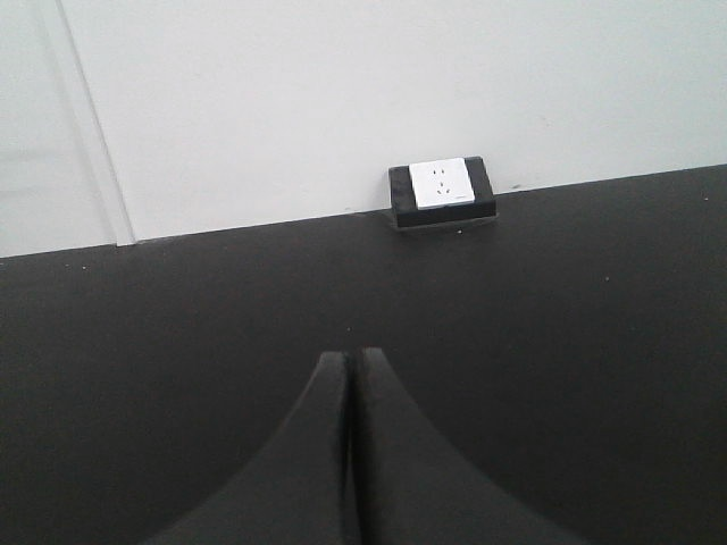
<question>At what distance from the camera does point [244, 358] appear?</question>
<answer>About 571 mm.</answer>
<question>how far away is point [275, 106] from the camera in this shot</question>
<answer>About 830 mm.</answer>
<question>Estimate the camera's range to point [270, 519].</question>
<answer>About 62 mm.</answer>
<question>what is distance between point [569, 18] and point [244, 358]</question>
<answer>About 634 mm.</answer>
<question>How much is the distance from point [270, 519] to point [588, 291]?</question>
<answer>About 601 mm.</answer>
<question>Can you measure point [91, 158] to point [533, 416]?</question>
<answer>About 719 mm.</answer>
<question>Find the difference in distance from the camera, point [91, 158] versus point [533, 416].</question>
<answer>About 402 mm.</answer>
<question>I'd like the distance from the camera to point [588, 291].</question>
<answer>About 602 mm.</answer>
